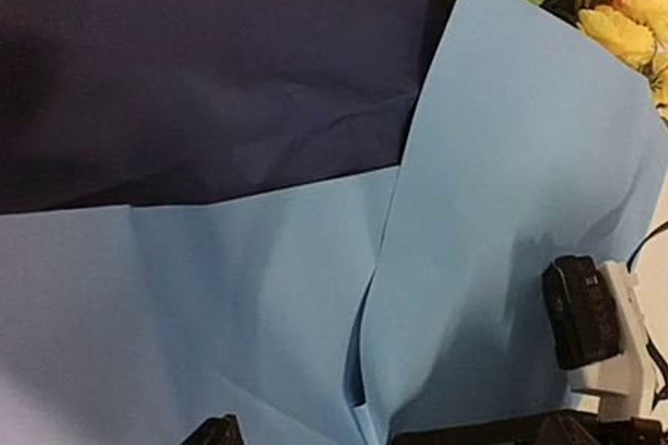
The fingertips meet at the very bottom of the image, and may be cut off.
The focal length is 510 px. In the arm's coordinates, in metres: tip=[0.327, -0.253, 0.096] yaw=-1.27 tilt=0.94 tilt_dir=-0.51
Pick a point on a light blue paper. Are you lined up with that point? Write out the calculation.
Light blue paper: pixel (100, 330)
Spot straight below the gripper: (206, 363)
Error right in the image ≈ -0.038 m
Error up in the image ≈ 0.013 m
Image right, in the arm's axes = (cos(yaw), sin(yaw)) = (cos(-1.27), sin(-1.27)) = (0.296, -0.955)
Image up, in the arm's axes = (-sin(yaw), cos(yaw)) = (0.955, 0.296)
Move = error right × image right + error up × image up = -0.038 × (0.296, -0.955) + 0.013 × (0.955, 0.296) = (0.001, 0.040) m
Goal = tip + move = (0.327, -0.253) + (0.001, 0.040) = (0.328, -0.213) m
Distance to move = √(0.001² + 0.040²) = 0.040 m
Lined up (within 0.02 m)? 0.040 ≥ 0.02, so no
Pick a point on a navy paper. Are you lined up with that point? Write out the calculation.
Navy paper: pixel (175, 21)
Spot straight below the gripper: (206, 363)
Error right in the image ≈ -0.018 m
Error up in the image ≈ 0.124 m
Image right, in the arm's axes = (cos(yaw), sin(yaw)) = (cos(-1.27), sin(-1.27)) = (0.296, -0.955)
Image up, in the arm's axes = (-sin(yaw), cos(yaw)) = (0.955, 0.296)
Move = error right × image right + error up × image up = -0.018 × (0.296, -0.955) + 0.124 × (0.955, 0.296) = (0.113, 0.054) m
Goal = tip + move = (0.327, -0.253) + (0.113, 0.054) = (0.440, -0.199) m
Distance to move = √(0.113² + 0.054²) = 0.125 m
Lined up (within 0.02 m)? 0.125 ≥ 0.02, so no
